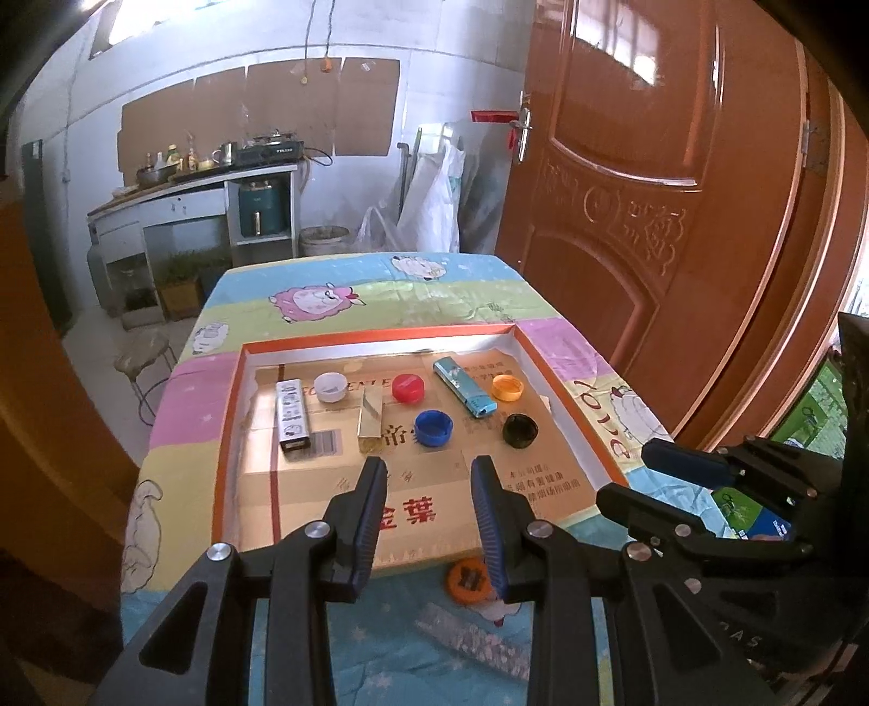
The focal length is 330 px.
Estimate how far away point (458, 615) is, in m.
0.171
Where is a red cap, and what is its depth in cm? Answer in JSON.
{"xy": [408, 388], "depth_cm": 29.9}
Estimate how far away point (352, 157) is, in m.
1.601
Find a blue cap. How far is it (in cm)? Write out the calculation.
Pixel: (433, 427)
Edges: (414, 423), (451, 433)
Size in pixels = √((451 - 414)² + (433 - 423)²) = 38 px
Real size ≈ 3.1 cm
Distance from the camera = focal length · real size / size in pixels = 330 · 3.1 / 38 = 26.9 cm
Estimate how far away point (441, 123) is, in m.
1.608
